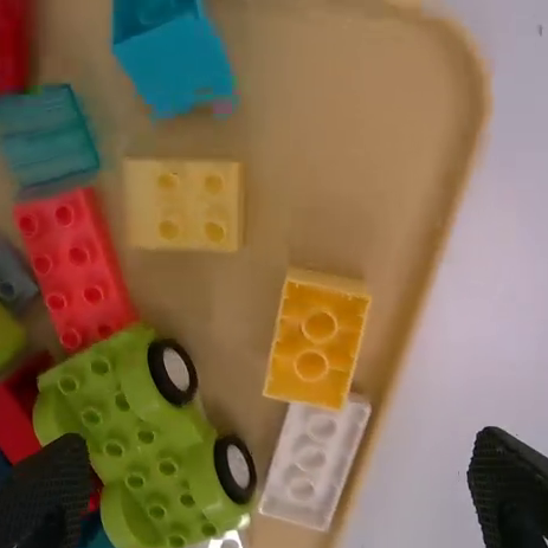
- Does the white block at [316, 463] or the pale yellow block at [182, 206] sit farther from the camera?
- The white block is deeper.
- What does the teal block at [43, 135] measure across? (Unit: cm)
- I'd estimate 3.5cm.
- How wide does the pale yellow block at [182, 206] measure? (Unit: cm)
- That'd be about 4.3cm.
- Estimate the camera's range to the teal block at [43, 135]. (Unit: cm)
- Its depth is about 16.5cm.
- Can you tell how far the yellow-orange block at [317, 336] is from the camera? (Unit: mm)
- About 171mm.
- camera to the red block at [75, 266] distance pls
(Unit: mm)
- Its depth is about 182mm.
